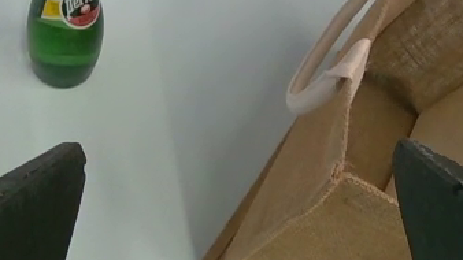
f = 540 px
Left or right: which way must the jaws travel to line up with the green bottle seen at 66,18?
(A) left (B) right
A
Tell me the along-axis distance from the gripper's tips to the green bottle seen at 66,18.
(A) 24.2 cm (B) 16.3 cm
A
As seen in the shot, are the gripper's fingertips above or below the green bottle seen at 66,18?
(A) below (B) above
A
